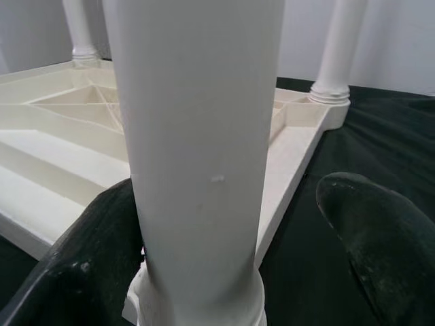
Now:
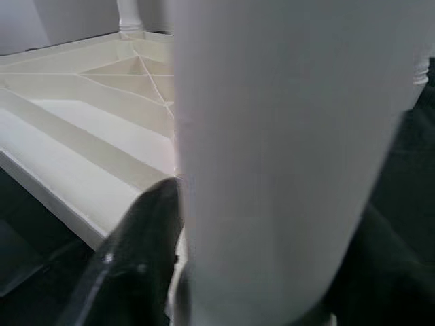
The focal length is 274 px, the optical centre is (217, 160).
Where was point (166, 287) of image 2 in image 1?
on the gripper
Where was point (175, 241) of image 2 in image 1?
on the gripper
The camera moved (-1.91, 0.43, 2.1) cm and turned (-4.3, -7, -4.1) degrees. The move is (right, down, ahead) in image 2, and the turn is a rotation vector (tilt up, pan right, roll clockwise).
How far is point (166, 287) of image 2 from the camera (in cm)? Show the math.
Match in image 1: it moves with the camera, so can't triangulate
Depth: about 6.1 cm
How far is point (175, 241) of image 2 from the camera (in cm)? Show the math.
Match in image 1: it moves with the camera, so can't triangulate
Depth: about 6.6 cm
